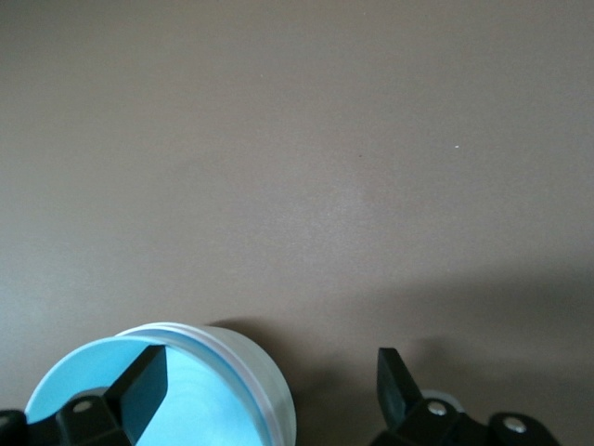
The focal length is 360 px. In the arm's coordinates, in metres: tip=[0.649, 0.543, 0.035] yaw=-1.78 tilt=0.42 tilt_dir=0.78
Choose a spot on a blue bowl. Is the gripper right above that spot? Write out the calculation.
Blue bowl: pixel (206, 400)
Going straight down, the gripper lands at: (304, 338)
Gap right in the image ≈ -0.055 m
Gap up in the image ≈ -0.035 m
Image right, in the arm's axes = (cos(yaw), sin(yaw)) = (cos(-1.78), sin(-1.78)) = (-0.208, -0.978)
Image up, in the arm's axes = (-sin(yaw), cos(yaw)) = (0.978, -0.208)
Move = gap right × image right + gap up × image up = -0.055 × (-0.208, -0.978) + (-0.035) × (0.978, -0.208) = (-0.023, 0.061) m
New position = tip + move = (0.649, 0.543) + (-0.023, 0.061) = (0.626, 0.604) m
Distance to move = √((-0.023)² + 0.061²) = 0.065 m
Lined up (within 0.02 m)? 0.065 ≥ 0.02, so no
